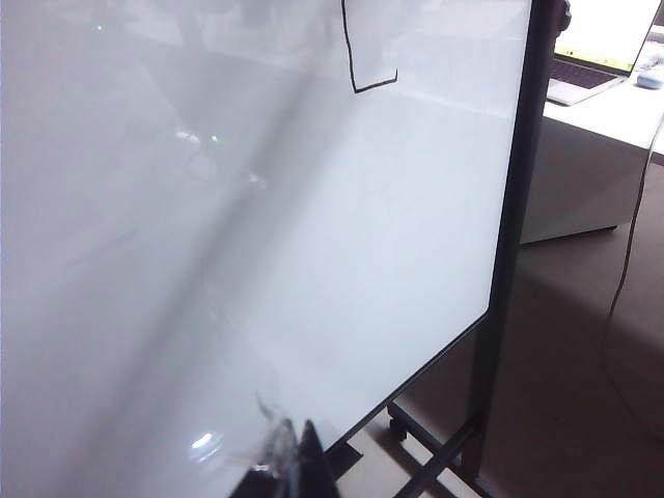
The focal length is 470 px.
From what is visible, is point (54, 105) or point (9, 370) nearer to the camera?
point (54, 105)

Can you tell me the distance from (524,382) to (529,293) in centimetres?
39.0

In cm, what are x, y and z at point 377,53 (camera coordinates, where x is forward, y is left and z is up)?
(37.3, -2.9, 15.5)

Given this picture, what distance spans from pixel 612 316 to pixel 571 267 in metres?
0.263

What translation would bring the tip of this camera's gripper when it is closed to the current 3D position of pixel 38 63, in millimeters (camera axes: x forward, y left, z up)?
(136, 138, 129)

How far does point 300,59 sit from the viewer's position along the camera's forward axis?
1.076 feet

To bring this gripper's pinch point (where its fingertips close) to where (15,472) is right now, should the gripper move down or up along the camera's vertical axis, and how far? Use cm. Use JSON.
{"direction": "down", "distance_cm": 11.1}

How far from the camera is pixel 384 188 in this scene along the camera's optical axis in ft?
1.474

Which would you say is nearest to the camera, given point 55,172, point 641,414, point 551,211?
point 55,172

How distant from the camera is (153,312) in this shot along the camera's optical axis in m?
0.333

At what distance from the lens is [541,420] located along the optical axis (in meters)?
1.320

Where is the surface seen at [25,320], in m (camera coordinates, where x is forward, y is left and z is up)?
(0.276, 0.184, -0.041)

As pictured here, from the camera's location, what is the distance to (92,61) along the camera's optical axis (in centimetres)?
24.6

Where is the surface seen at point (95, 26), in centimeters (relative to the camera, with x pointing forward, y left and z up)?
(24.0, 12.4, 11.4)

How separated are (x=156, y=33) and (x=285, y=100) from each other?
3.82 inches

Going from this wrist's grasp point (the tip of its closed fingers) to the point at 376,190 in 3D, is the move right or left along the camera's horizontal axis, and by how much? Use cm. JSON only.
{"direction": "right", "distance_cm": 4.2}

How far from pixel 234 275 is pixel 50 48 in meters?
0.191

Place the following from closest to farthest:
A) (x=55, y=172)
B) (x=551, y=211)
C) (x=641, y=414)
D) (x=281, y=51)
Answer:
(x=55, y=172)
(x=281, y=51)
(x=641, y=414)
(x=551, y=211)

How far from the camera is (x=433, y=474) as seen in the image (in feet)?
2.966

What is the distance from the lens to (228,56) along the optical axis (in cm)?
29.3

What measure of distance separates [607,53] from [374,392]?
110.3cm

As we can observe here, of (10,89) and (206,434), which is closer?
(10,89)

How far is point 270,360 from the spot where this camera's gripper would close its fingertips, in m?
0.358

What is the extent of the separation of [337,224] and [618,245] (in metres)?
1.777

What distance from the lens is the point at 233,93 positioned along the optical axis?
0.305 meters

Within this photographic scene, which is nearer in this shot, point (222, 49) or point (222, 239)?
point (222, 49)

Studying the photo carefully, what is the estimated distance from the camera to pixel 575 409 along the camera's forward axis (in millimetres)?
1336
